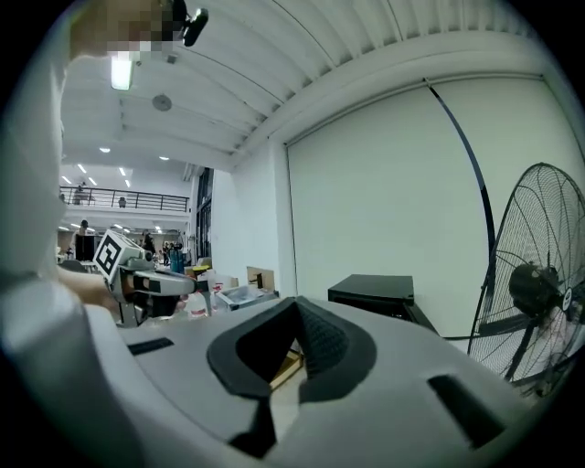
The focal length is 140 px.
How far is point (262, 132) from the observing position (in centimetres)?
162.2

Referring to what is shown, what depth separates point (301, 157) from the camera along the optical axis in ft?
5.085

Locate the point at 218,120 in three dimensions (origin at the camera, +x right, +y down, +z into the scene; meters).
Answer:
(-1.010, -1.507, 1.435)

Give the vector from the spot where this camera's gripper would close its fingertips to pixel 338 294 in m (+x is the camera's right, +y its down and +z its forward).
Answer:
(0.226, 0.255, 0.506)

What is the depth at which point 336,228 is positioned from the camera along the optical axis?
4.089 ft

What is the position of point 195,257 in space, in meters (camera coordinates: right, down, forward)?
(-4.306, 1.154, 5.249)

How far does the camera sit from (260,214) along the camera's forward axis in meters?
1.686

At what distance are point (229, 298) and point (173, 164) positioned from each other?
713.0 cm

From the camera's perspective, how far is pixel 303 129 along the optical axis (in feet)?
4.783

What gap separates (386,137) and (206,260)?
4.338 metres

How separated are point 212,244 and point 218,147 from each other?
2099 millimetres

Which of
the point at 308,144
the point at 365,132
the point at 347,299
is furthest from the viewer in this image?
the point at 308,144

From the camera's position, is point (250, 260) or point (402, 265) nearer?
point (402, 265)

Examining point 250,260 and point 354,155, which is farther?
point 250,260

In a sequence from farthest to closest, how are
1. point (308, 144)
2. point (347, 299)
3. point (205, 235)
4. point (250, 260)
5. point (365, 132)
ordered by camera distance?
point (205, 235) → point (250, 260) → point (308, 144) → point (365, 132) → point (347, 299)

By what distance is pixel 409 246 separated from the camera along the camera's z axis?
83.3 centimetres

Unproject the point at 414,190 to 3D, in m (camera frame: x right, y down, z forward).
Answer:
(0.896, -0.299, 0.803)

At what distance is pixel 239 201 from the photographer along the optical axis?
209.8 centimetres

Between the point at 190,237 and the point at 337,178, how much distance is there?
6.531 m

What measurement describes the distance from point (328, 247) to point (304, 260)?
333 mm

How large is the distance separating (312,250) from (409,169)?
3.746 ft

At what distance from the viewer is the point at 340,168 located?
4.001 feet

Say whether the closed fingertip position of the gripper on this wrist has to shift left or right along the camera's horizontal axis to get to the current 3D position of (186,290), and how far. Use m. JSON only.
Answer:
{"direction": "left", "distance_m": 0.174}

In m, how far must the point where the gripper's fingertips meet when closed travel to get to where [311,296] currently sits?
1.475

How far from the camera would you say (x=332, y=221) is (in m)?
1.278

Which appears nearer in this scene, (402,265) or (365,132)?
(402,265)

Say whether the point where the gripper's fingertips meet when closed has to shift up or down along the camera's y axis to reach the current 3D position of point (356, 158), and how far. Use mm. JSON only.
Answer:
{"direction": "up", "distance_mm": 716}
